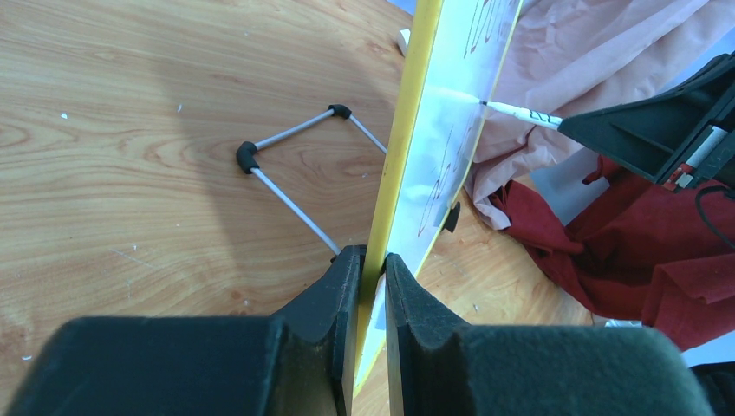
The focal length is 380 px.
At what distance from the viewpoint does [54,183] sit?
172 millimetres

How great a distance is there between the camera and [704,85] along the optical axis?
0.25m

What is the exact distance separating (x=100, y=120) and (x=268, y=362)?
22.7 centimetres

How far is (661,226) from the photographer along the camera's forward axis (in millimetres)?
505

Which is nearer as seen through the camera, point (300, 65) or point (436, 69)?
point (436, 69)

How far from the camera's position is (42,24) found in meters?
0.20

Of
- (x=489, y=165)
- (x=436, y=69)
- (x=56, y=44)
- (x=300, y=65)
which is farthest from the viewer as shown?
(x=489, y=165)

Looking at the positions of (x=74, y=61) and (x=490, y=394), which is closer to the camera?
(x=490, y=394)

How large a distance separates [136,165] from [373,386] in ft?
0.64

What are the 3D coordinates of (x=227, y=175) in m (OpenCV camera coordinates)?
(-0.096, -0.024, 0.243)

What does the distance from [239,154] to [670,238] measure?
55.0cm

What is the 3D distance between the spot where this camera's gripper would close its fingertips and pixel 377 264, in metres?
0.02

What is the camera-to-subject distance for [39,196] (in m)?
0.17

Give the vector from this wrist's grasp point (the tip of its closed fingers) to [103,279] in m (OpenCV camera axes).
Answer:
(-0.122, 0.012, 0.019)

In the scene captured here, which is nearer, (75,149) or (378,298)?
(378,298)

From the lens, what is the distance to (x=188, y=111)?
245 millimetres

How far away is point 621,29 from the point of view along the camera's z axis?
1.436 feet

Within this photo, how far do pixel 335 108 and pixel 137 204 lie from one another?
8.28 inches

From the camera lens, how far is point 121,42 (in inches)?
9.18

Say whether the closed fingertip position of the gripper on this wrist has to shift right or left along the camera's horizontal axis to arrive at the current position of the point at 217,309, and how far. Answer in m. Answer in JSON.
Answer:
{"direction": "left", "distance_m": 0.082}

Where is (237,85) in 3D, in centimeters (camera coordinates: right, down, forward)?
(-10.6, -9.8, 28.8)

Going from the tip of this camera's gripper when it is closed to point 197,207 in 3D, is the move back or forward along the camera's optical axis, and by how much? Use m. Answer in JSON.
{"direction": "forward", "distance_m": 0.068}

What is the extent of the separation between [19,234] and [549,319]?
20.42 inches

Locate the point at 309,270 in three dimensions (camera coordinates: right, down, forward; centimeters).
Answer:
(-4.3, 4.0, 25.3)

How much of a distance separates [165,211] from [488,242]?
0.37m

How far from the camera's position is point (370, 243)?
12.9 cm

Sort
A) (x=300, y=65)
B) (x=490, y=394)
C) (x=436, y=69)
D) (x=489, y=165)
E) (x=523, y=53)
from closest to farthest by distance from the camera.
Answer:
(x=490, y=394)
(x=436, y=69)
(x=300, y=65)
(x=489, y=165)
(x=523, y=53)
